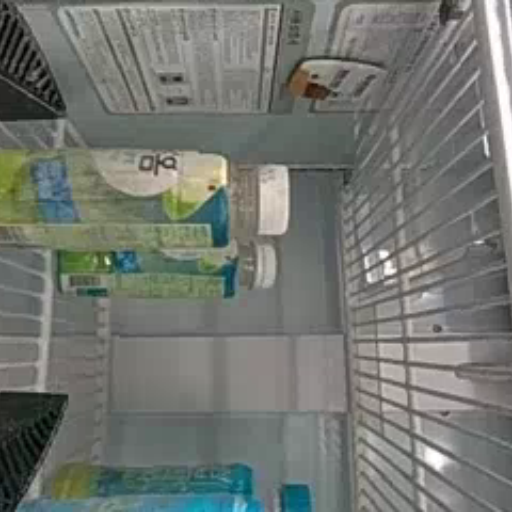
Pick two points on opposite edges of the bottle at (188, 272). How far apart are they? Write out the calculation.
Real size ≈ 17.4 cm
Edges: (58, 280), (275, 267)
Apparent size = √((275 - 58)² + (280 - 267)²) = 217 px
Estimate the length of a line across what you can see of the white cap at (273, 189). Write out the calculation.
Real size ≈ 3.9 cm
Edges: (272, 165), (275, 235)
Apparent size = √((275 - 272)² + (235 - 165)²) = 70 px
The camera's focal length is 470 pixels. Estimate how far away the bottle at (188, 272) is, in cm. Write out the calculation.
Depth = focal length × real size / apparent size = 470 × 17.4 / 217 = 37.7 cm
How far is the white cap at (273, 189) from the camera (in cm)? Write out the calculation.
Depth = focal length × real size / apparent size = 470 × 3.9 / 70 = 26.2 cm
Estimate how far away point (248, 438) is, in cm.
52.1
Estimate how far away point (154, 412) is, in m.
0.506
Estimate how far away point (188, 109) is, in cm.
40.7
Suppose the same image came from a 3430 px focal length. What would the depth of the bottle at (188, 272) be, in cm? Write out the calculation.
Depth = focal length × real size / apparent size = 3430 × 17.4 / 217 = 275.0 cm
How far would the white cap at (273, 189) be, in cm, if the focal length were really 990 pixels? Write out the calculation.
Depth = focal length × real size / apparent size = 990 × 3.9 / 70 = 55.2 cm
